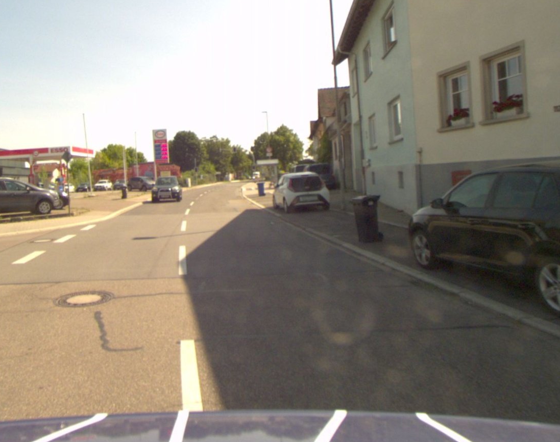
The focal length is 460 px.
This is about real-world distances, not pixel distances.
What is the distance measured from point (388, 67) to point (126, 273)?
37.6ft

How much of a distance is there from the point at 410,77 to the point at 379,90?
182 inches

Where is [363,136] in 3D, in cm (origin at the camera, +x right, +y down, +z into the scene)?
(341, -387, 2190)

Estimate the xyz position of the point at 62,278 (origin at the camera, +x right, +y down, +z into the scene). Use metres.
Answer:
(-3.87, 1.02, 7.64)

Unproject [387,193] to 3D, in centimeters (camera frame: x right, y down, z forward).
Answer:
(347, -101, 1735)

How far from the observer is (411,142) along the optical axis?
1350cm

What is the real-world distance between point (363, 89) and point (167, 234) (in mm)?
12135

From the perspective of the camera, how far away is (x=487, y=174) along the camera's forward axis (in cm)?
1063

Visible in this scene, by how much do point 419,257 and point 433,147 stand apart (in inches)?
222

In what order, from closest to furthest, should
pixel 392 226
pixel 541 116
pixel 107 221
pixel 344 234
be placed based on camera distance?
pixel 541 116 → pixel 344 234 → pixel 392 226 → pixel 107 221

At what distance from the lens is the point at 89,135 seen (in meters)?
36.6

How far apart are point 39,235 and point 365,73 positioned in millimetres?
14545

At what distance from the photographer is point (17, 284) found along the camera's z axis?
281 inches

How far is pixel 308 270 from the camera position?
27.5ft

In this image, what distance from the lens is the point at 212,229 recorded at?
1472 centimetres

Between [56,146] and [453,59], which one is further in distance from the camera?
[56,146]

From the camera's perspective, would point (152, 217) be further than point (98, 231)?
Yes

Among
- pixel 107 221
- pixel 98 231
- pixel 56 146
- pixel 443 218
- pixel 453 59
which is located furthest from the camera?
pixel 56 146

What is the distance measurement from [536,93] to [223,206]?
57.0 ft

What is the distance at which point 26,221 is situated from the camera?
17127 mm

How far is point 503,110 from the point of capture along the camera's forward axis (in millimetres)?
10351

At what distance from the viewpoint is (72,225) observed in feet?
53.2

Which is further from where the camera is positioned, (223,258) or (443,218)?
(223,258)
